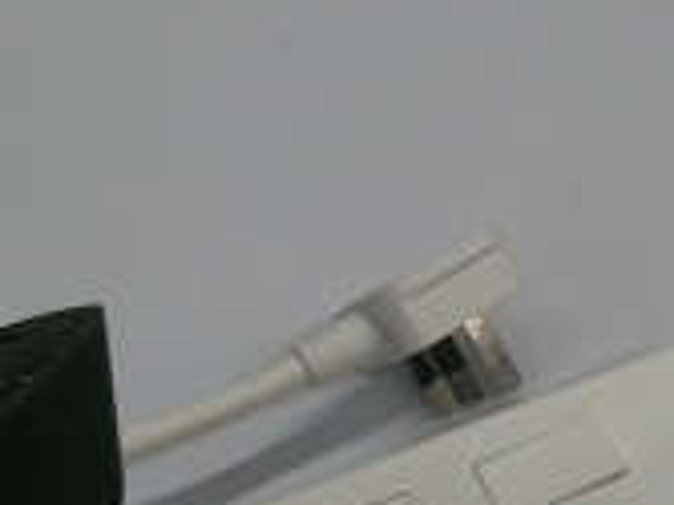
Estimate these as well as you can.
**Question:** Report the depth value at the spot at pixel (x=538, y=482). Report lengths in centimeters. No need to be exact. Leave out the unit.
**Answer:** 17

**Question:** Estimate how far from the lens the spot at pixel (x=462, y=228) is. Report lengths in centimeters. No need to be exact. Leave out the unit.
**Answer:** 24

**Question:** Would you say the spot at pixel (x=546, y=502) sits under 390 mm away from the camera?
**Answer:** Yes

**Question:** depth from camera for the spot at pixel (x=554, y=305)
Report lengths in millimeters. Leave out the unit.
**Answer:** 220

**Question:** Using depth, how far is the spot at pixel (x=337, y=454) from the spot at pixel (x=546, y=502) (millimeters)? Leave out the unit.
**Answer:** 53

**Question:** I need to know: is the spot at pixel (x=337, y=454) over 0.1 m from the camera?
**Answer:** Yes

